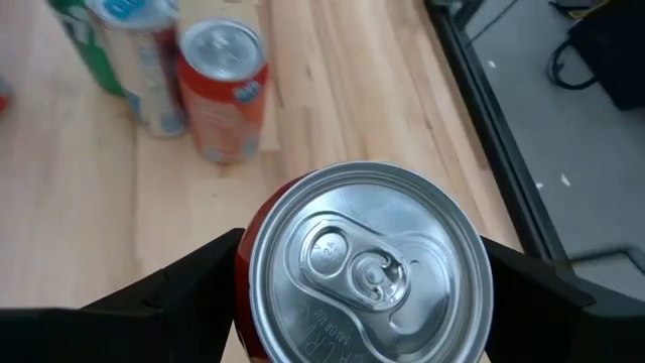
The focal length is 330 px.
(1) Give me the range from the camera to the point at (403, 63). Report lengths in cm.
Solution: 43.0
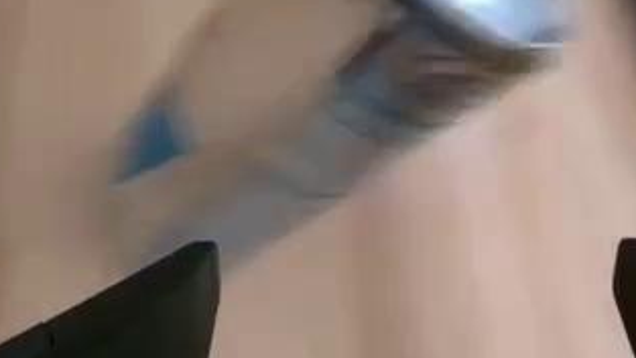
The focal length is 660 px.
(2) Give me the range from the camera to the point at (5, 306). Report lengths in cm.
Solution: 17.6
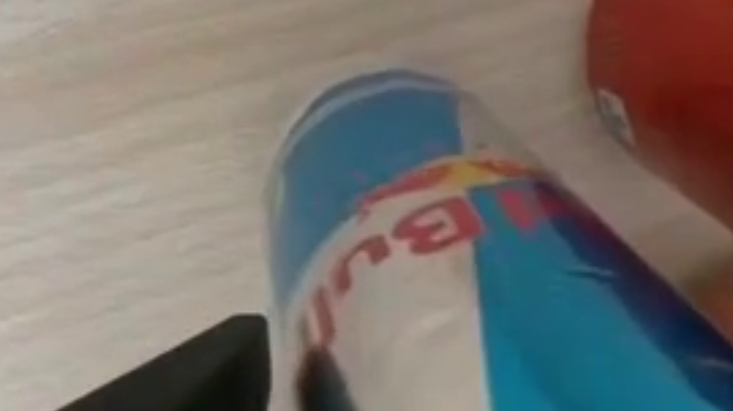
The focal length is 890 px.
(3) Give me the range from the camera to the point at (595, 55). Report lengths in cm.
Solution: 17.5
